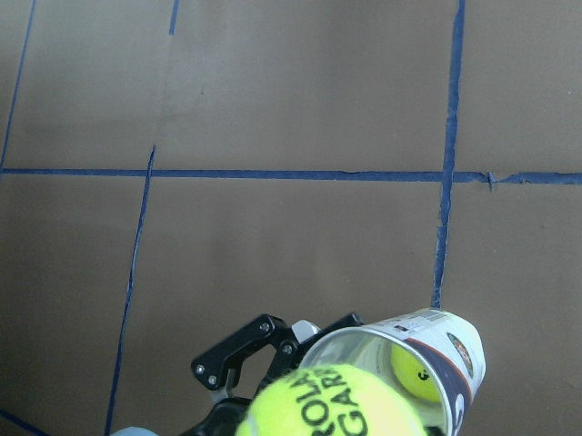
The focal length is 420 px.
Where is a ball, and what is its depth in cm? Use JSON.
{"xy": [334, 400], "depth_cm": 12.3}
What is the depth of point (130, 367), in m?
0.555
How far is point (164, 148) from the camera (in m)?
0.587
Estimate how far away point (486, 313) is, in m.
0.363
